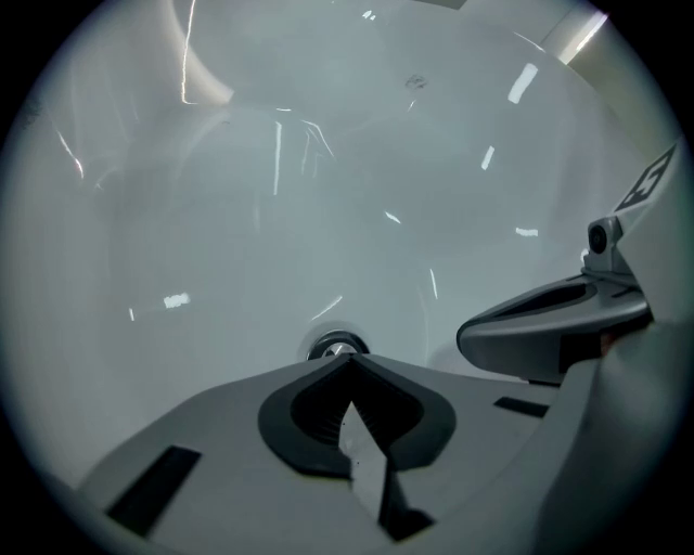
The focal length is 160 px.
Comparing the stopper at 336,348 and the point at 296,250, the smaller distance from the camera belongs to the stopper at 336,348.
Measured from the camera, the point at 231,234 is 153 mm away.
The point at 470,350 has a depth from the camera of 80 mm.
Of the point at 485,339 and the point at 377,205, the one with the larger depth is the point at 377,205.
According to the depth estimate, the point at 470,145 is 191 mm from the camera.
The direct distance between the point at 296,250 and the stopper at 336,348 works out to 112 mm.
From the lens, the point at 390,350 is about 170 mm away.
